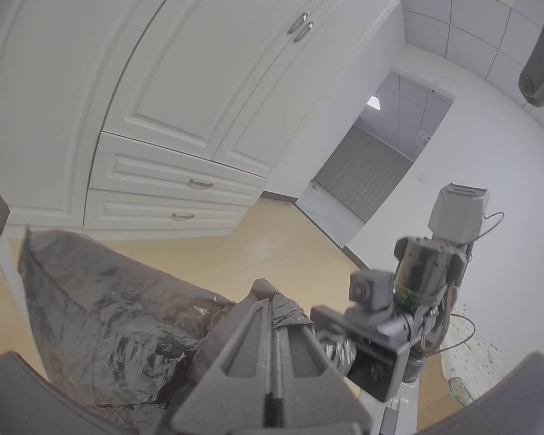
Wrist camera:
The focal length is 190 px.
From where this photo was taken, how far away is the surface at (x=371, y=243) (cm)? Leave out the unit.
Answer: 208
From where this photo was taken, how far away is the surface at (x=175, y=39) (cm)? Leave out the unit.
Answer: 33
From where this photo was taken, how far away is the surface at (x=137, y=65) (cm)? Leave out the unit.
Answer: 32
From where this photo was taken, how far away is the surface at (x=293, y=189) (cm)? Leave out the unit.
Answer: 253
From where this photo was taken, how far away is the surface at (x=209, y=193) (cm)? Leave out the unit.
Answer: 81
